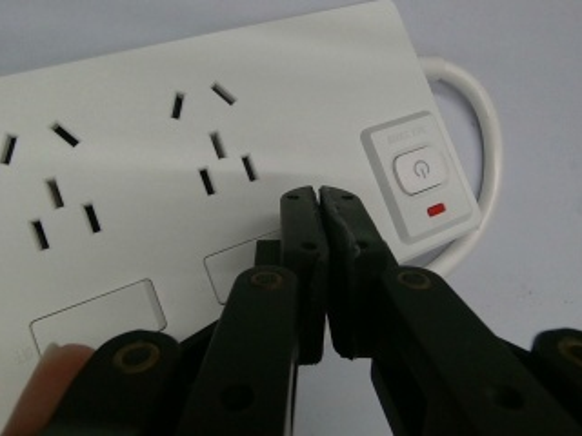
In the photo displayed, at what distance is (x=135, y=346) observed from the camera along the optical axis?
6.1 centimetres

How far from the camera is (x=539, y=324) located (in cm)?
15.8

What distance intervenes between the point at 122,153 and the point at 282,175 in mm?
44

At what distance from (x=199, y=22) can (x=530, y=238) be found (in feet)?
0.513

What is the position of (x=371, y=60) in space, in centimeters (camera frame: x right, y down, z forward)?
(2.7, -5.2, 13.0)

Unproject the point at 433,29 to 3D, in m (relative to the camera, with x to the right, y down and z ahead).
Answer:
(0.061, -0.080, 0.168)

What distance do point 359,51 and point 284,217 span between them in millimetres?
73

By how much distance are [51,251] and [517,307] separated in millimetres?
164

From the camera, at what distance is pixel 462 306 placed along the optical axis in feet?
0.220

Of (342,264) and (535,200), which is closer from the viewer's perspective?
(342,264)

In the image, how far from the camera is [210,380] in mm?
52

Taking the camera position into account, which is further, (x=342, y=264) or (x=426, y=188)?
(x=426, y=188)

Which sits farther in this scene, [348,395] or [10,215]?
[348,395]

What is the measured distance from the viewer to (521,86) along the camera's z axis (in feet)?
0.573

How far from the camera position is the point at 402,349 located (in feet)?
0.214

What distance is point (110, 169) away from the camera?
105mm

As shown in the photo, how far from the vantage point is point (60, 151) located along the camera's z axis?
4.03 inches

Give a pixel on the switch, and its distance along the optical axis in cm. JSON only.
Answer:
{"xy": [421, 169], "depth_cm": 12.5}
